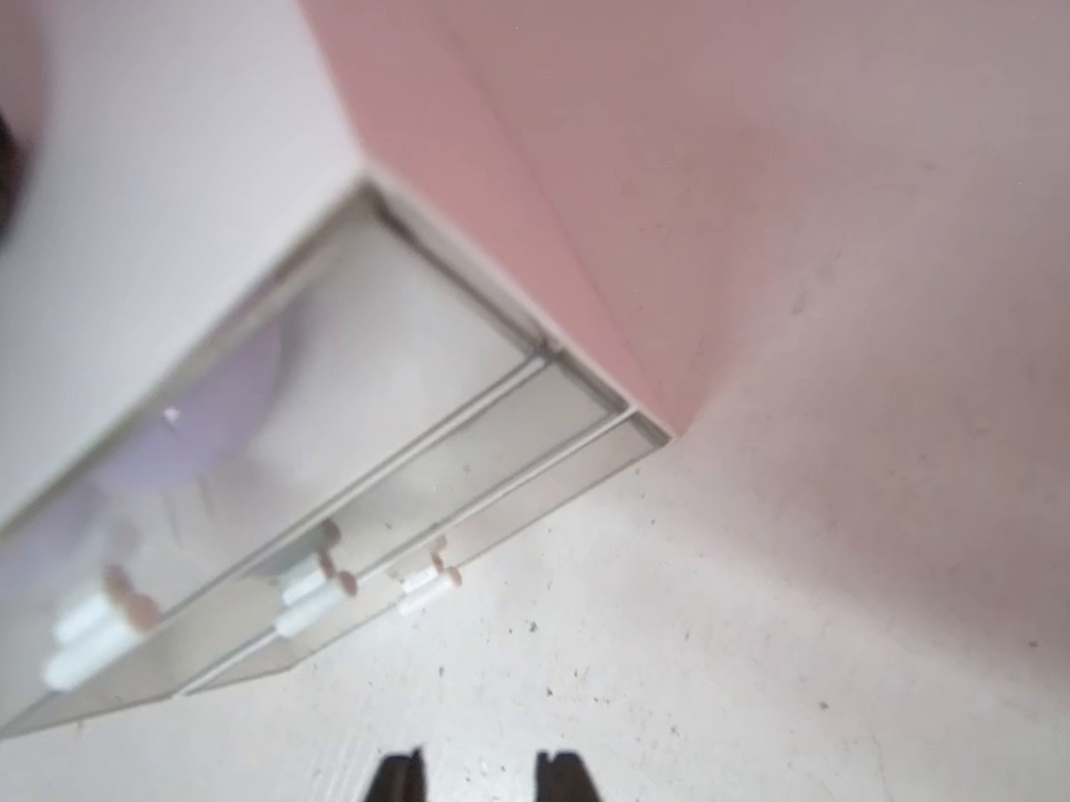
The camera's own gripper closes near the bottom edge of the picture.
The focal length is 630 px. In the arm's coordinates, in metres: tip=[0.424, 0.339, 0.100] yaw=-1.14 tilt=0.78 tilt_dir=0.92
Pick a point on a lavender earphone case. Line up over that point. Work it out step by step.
Lavender earphone case: pixel (207, 412)
Going straight down, the gripper lands at: (638, 695)
Error right in the picture ≈ -0.025 m
Error up in the picture ≈ 0.049 m
Picture right, in the arm's axes = (cos(yaw), sin(yaw)) = (cos(-1.14), sin(-1.14)) = (0.418, -0.909)
Picture up, in the arm's axes = (-sin(yaw), cos(yaw)) = (0.909, 0.418)
Move = error right × picture right + error up × picture up = -0.025 × (0.418, -0.909) + 0.049 × (0.909, 0.418) = (0.034, 0.043) m
Target = tip + move = (0.424, 0.339) + (0.034, 0.043) = (0.458, 0.382) m
Length of the move = √(0.034² + 0.043²) = 0.055 m
Already lined up (within 0.02 m)? 0.055 ≥ 0.02, so no
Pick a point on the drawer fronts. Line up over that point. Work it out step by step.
Drawer fronts: pixel (362, 452)
Going straight down, the gripper lands at: (638, 695)
Error right in the picture ≈ -0.023 m
Error up in the picture ≈ 0.049 m
Picture right, in the arm's axes = (cos(yaw), sin(yaw)) = (cos(-1.14), sin(-1.14)) = (0.418, -0.909)
Picture up, in the arm's axes = (-sin(yaw), cos(yaw)) = (0.909, 0.418)
Move = error right × picture right + error up × picture up = -0.023 × (0.418, -0.909) + 0.049 × (0.909, 0.418) = (0.035, 0.041) m
Target = tip + move = (0.424, 0.339) + (0.035, 0.041) = (0.459, 0.380) m
Length of the move = √(0.035² + 0.041²) = 0.054 m
Already lined up (within 0.02 m)? 0.054 ≥ 0.02, so no
